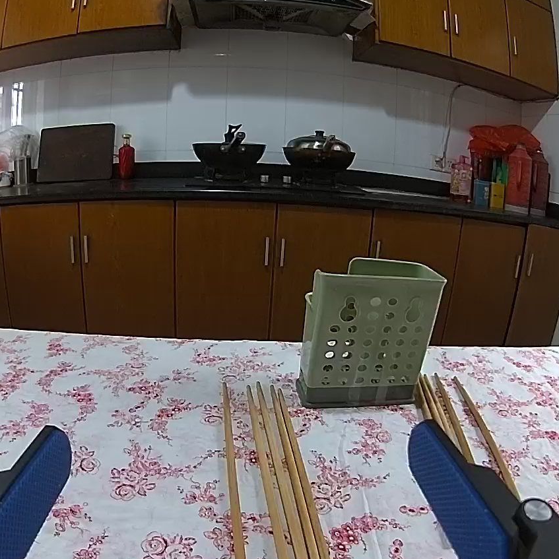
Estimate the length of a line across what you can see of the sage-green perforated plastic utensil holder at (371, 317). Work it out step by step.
Real size: about 15.6 cm
Edge pixels: (364, 405), (378, 260)
Size in pixels = sqrt((378 - 364)^2 + (405 - 260)^2) = 146 px
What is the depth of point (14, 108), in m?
1.81
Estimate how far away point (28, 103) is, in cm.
181.1
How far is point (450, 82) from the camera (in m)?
1.81
